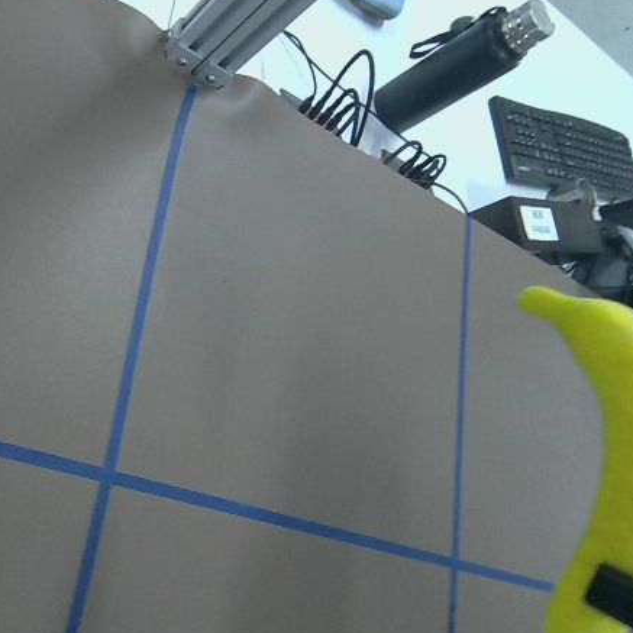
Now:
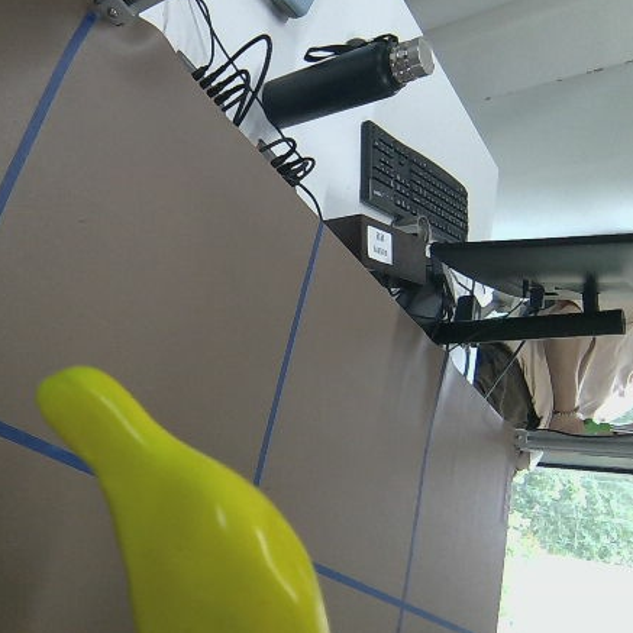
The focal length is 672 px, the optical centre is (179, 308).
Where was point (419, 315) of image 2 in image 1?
[603, 286]
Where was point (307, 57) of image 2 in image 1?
[413, 54]
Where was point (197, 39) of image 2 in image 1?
[297, 73]
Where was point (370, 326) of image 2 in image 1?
hidden
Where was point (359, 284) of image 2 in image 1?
[526, 270]
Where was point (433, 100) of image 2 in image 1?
[563, 54]
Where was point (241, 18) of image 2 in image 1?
[335, 37]
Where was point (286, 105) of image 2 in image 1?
[402, 107]
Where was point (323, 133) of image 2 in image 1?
[448, 125]
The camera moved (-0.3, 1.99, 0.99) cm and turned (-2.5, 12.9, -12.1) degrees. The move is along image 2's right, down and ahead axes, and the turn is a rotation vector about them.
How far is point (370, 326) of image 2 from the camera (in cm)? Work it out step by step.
Match in image 1: hidden, so can't triangulate
Depth ~ 92.9 cm
